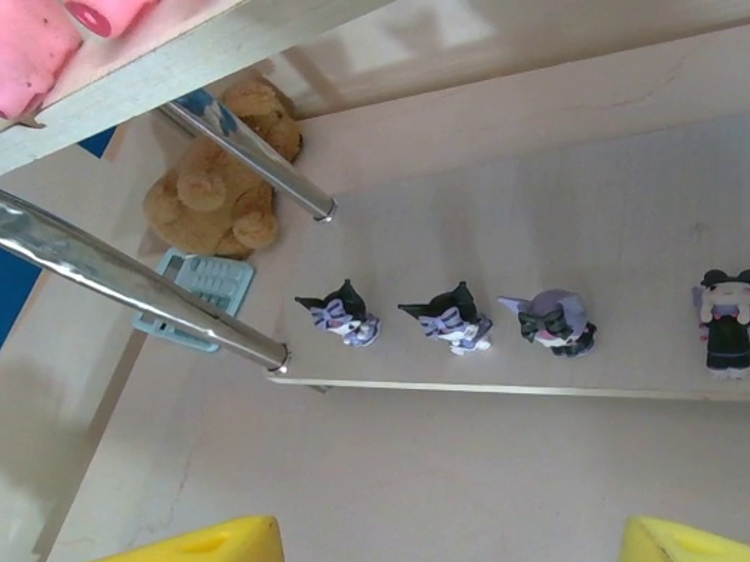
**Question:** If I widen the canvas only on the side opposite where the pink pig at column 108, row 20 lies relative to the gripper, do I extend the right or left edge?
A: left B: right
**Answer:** B

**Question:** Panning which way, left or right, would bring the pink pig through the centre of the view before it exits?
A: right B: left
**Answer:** B

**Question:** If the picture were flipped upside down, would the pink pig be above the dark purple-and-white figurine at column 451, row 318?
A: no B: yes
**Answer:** A

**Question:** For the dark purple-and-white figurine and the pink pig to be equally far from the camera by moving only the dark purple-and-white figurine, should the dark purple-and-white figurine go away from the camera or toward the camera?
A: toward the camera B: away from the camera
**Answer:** A

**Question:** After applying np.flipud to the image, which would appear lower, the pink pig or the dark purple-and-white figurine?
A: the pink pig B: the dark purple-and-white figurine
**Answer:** A

